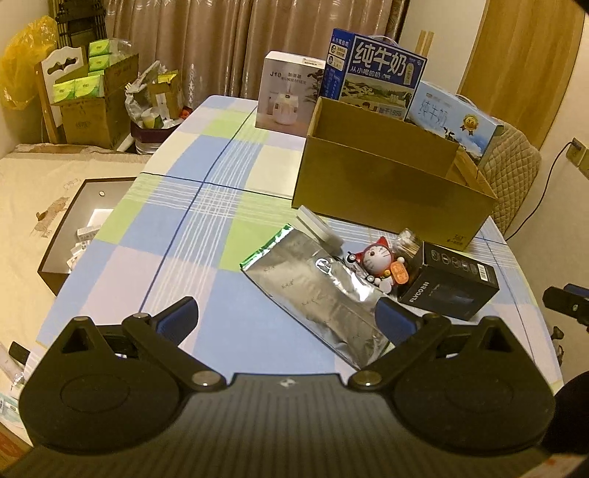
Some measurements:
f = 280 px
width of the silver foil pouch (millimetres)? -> 78 millimetres
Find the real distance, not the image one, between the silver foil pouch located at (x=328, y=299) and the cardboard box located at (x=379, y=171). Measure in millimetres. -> 197 millimetres
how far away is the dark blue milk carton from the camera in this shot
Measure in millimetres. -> 511 millimetres
